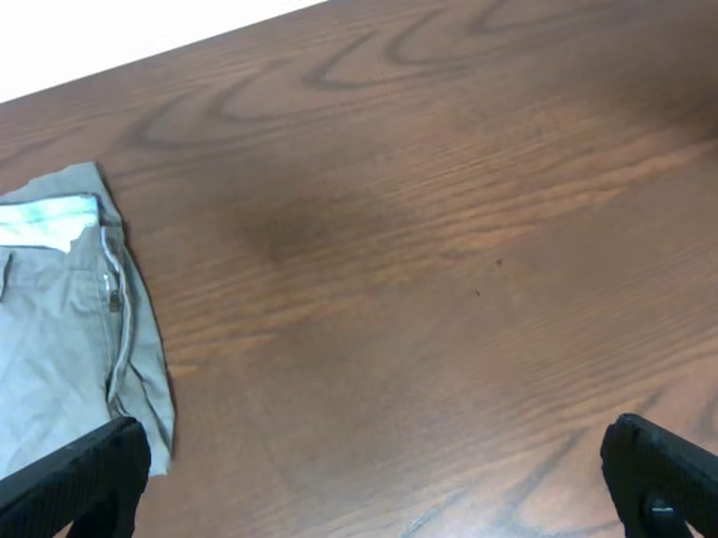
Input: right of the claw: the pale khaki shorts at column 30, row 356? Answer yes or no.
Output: no
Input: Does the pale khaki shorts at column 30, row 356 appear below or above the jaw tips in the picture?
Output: Above.
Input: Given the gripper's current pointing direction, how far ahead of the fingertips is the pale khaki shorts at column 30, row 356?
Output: 9.4 in.
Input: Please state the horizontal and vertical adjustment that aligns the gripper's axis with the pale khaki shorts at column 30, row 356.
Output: Left: 10.8 in and down: 6.1 in.
